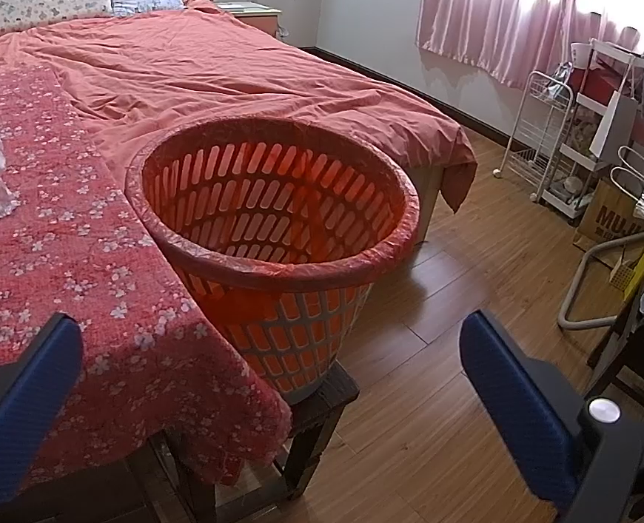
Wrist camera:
farther of the surface at (469,0) and the surface at (568,132)	The surface at (469,0).
farther of the surface at (548,285) and the surface at (196,3)	The surface at (196,3).
farther of the surface at (189,87) and the surface at (398,175)	The surface at (189,87).
camera range to the surface at (484,297)	1.42m.
the surface at (548,285) / the surface at (398,175) distance	1.31m.
distance between the surface at (189,87) and the surface at (196,3)	1.29m.
